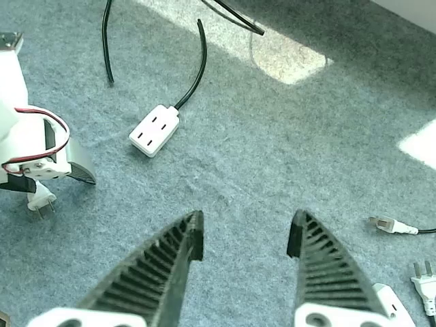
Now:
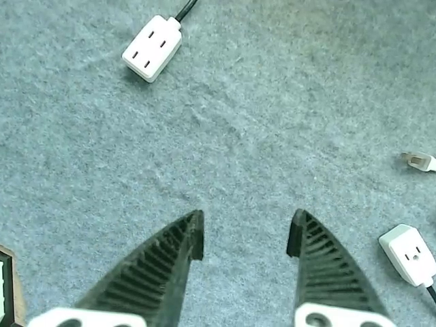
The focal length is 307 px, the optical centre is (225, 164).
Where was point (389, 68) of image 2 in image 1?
[351, 146]
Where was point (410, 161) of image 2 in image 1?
[377, 224]
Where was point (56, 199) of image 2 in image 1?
[57, 263]
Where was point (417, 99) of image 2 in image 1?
[377, 170]
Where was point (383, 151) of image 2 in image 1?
[353, 215]
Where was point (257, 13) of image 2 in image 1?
[241, 103]
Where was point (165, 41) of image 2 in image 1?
[165, 124]
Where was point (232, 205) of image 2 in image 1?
[222, 266]
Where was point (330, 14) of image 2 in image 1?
[300, 104]
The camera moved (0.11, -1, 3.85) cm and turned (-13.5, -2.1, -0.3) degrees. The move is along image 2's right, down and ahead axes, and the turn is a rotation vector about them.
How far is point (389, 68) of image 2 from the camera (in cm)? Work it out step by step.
In image 1: (351, 146)
Lens distortion: small
Corrected for the turn = (351, 146) rotated by (13.5, 2.1, 0.3) degrees = (371, 71)
Shift in x = 371 − 389 = -18 px
Pixels from centre = 371 − 225 = 146 px
Depth = (focal length × move right − pixels from centre × move ahead) ÷ shift = (307 × 0.11 − 146 × 3.85) ÷ (-18) = (33.77 − 562.1) ÷ (-18) = -528.33 ÷ (-18) = 29.4 cm
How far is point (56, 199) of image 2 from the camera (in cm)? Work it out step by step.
In image 1: (57, 263)
Lens distortion: small
Corrected for the turn = (57, 263) rotated by (13.5, 2.1, 0.3) degrees = (78, 186)
Shift in x = 78 − 56 = 22 px
Pixels from centre = 78 − 225 = -147 px
Depth = (focal length × move right − pixels from centre × move ahead) ÷ shift = (307 × 0.11 − (-147) × 3.85) ÷ 22 = (33.77 − (-565.95)) ÷ 22 = 599.72 ÷ 22 = 27.3 cm
